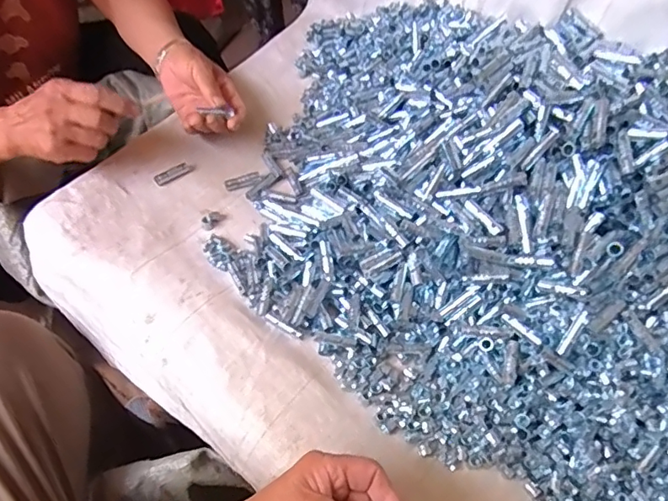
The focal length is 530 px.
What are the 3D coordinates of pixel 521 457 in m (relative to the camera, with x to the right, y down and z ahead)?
(0.165, 0.184, 0.460)

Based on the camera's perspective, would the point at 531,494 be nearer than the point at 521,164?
Yes

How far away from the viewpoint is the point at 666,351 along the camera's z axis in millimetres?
448

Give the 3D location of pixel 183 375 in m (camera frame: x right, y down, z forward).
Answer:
(-0.142, 0.118, 0.484)

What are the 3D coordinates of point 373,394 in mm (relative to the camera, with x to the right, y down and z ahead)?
(36, 134, 484)

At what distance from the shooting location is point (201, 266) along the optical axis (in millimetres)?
549

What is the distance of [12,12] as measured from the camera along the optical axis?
26.76 inches

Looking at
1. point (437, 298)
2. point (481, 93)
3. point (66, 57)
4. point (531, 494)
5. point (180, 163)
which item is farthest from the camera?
point (66, 57)

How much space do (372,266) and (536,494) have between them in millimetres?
248

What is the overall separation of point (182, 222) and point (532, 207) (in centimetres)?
36.0

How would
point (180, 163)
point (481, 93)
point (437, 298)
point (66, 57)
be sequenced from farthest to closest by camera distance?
point (66, 57) → point (180, 163) → point (481, 93) → point (437, 298)

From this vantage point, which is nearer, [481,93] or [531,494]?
[531,494]

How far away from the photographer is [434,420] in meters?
0.472

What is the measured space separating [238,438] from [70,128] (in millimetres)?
355

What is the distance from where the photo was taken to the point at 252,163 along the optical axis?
0.632m

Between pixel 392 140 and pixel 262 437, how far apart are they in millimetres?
345

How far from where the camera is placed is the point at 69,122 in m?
0.541

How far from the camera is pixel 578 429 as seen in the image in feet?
1.490

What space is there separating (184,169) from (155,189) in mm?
41

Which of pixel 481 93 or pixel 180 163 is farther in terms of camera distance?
pixel 180 163

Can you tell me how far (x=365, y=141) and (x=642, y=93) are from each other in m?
0.269

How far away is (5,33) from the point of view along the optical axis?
0.677m

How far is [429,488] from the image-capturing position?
1.458ft
